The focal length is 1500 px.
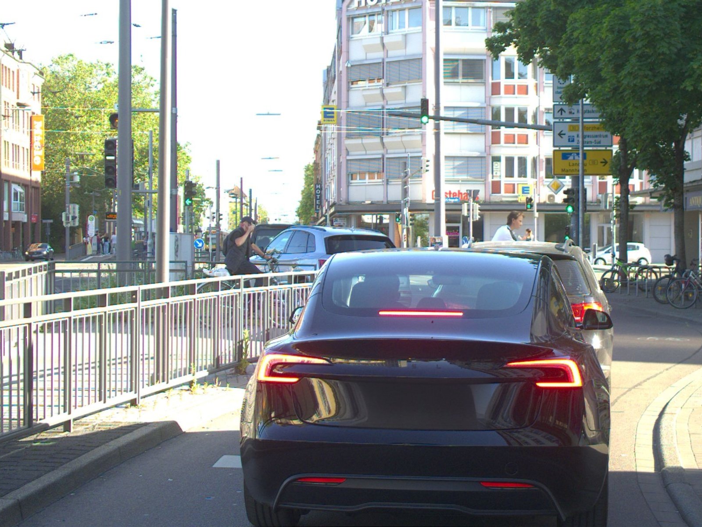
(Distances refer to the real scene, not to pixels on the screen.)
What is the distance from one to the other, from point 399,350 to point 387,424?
13.4 inches

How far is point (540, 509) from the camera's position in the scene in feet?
22.4

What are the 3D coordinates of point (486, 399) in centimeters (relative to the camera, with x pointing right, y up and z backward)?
(61, -61, -682)

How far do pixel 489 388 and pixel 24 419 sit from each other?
5.36m

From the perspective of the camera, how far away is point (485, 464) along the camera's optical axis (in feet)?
22.2

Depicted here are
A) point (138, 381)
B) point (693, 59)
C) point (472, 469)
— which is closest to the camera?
point (472, 469)

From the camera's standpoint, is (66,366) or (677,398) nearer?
(66,366)

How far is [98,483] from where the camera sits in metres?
9.04

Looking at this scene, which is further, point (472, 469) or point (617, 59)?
point (617, 59)

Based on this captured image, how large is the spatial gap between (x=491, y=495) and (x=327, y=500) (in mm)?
817

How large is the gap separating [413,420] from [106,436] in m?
4.03

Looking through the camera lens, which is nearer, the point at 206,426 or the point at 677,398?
the point at 206,426

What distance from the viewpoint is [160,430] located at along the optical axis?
423 inches

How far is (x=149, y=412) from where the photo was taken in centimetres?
1166

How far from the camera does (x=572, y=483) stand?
6.84 m

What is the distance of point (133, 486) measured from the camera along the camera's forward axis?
359 inches

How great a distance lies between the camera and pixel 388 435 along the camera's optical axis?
6.84m

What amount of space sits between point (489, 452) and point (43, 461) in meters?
3.55

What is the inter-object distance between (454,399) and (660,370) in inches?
413

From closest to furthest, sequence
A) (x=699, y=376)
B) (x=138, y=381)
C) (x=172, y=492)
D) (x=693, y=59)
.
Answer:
(x=172, y=492), (x=138, y=381), (x=699, y=376), (x=693, y=59)

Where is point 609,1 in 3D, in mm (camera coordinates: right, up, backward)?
(6043, 6081, -35078)

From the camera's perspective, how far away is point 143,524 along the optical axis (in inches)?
311

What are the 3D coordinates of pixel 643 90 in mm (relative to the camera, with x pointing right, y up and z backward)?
(5622, 3292, -28791)
